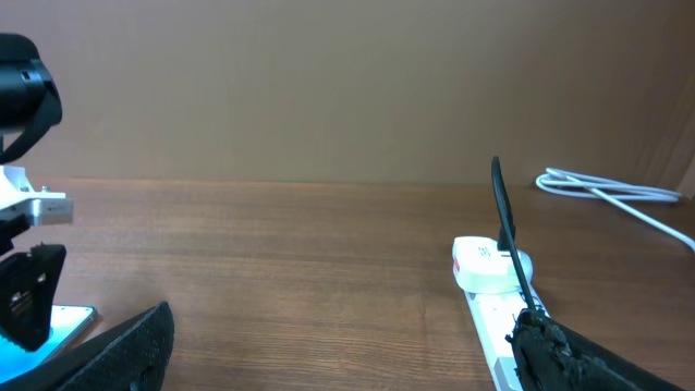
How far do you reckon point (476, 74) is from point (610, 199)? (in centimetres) 29.0 centimetres.
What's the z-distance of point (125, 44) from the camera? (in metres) 0.551 metres.
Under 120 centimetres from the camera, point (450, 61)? Yep.
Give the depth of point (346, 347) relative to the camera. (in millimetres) 313 millimetres.
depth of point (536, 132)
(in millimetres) 589 millimetres.
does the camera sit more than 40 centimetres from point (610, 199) Yep.
